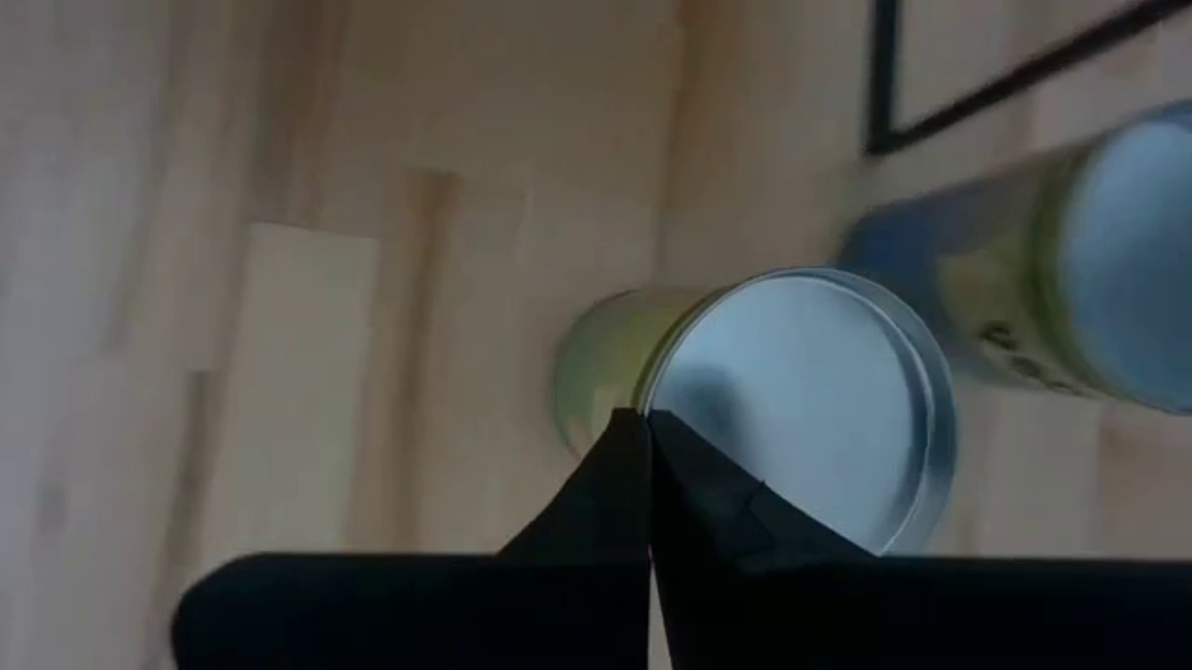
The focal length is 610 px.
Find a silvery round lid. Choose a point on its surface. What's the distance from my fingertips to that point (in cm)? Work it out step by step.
Where the fingertips would meet: pixel (655, 445), depth ~ 11.0 cm
Silvery round lid: pixel (1127, 216), depth ~ 12.6 cm
Ahead = object depth - fingertip depth = 12.6 - 11.0 = 1.6 cm
Right of the fingertips ~ 10.2 cm
Down from the fingertips ~ -4.5 cm
Distance = sqrt(ahead**2 + right**2 + down**2) = sqrt(1.6**2 + 10.2**2 + (-4.5)**2) = 11.3 cm
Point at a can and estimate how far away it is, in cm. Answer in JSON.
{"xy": [788, 360], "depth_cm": 12.0}
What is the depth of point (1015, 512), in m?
0.23
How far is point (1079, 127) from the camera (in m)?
0.23
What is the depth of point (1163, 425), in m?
0.24
